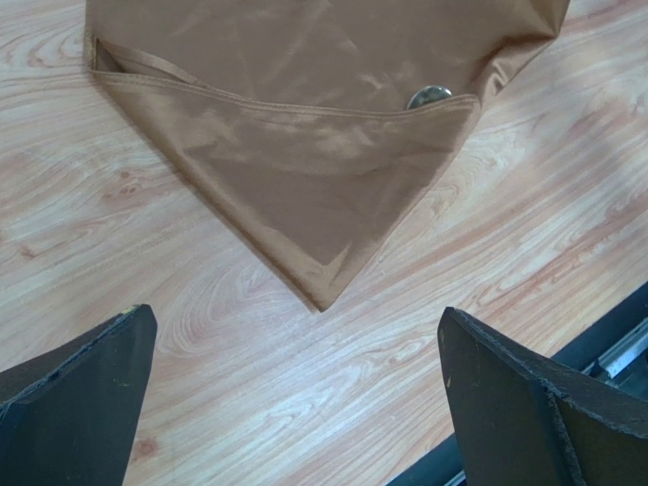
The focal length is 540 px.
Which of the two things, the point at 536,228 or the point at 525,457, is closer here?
the point at 525,457

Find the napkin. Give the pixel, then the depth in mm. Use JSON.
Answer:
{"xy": [321, 51], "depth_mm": 425}

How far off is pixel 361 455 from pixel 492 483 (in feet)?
0.963

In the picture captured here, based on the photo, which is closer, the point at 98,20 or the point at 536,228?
the point at 98,20

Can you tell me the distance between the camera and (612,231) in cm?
51.6

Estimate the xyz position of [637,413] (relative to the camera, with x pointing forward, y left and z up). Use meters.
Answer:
(0.081, -0.047, -0.025)

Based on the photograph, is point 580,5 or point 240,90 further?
point 580,5

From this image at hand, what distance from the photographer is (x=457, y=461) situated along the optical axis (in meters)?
0.424

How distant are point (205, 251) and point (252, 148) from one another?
8.4 cm

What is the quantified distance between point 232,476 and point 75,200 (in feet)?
0.682

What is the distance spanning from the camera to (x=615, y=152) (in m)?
0.535

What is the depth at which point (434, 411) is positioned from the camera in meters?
0.412

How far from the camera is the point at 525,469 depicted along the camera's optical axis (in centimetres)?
9.4

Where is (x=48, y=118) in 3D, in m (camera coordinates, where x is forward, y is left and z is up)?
(0.339, 0.179, 0.081)

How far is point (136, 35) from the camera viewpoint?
369mm

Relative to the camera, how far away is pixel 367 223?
1.362 feet

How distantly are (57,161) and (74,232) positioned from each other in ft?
0.156

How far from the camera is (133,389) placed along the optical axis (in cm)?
12.8
